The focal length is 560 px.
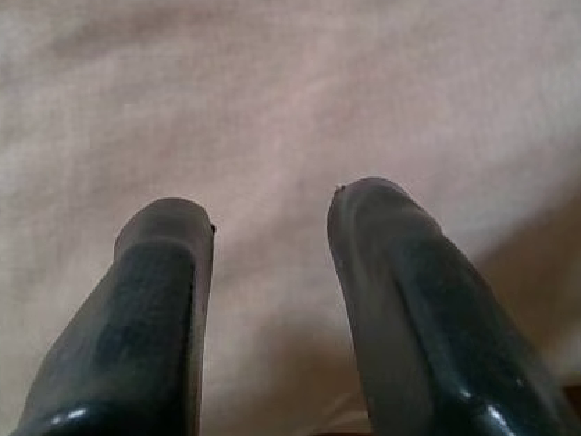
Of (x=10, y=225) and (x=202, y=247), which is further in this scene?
(x=10, y=225)

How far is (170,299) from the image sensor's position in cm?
6.5

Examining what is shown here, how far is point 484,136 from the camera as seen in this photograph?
148 mm

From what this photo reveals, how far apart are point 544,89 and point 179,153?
0.318 ft

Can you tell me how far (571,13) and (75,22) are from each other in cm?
13.0

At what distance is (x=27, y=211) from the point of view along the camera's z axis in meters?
0.146

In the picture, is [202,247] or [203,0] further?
[203,0]

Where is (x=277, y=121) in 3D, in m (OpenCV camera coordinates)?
(-0.004, -0.026, 0.151)

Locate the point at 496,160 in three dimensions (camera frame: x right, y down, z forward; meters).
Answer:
(0.053, -0.015, 0.148)

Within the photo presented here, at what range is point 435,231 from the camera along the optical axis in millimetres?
78

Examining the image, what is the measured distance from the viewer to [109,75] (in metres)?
0.148

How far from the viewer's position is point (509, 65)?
0.148 m

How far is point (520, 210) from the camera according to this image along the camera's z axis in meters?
0.148

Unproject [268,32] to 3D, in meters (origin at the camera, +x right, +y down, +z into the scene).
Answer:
(-0.006, -0.050, 0.151)

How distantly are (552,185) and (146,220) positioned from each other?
110 millimetres

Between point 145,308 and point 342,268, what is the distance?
0.150 feet

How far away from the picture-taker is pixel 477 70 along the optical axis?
0.149 meters

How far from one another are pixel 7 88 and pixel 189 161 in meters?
0.053

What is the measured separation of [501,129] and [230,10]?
3.10 inches

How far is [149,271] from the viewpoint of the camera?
68 mm

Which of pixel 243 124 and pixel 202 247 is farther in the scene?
pixel 243 124
